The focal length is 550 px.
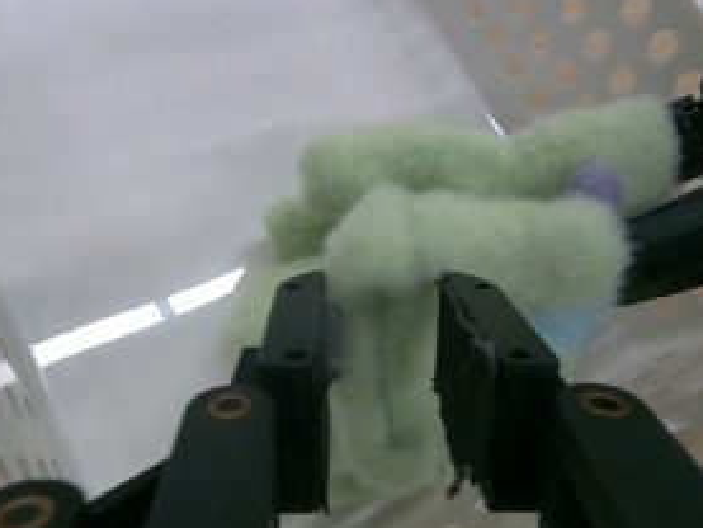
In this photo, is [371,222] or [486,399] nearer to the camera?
[486,399]

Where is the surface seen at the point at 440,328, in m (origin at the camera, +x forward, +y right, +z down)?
(0.090, 0.014, 0.011)

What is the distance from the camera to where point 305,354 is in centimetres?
7.3

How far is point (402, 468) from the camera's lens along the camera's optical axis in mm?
104

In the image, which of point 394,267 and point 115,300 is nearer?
point 394,267

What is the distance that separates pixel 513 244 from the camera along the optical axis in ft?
0.330

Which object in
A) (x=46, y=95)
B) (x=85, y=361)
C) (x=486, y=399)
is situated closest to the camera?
(x=486, y=399)

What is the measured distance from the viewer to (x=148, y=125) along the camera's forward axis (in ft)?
0.573

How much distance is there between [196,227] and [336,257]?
0.283ft

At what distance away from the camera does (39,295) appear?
0.146m

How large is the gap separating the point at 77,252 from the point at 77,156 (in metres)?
0.031

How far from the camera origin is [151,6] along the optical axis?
0.190 metres

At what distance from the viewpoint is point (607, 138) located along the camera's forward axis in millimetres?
120

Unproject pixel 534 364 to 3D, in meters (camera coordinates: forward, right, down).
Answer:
(0.067, 0.022, 0.012)

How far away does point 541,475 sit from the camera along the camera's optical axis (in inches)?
2.70

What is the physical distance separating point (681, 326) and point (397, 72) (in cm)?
14.2

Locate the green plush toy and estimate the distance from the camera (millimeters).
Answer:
(465,227), 99 millimeters
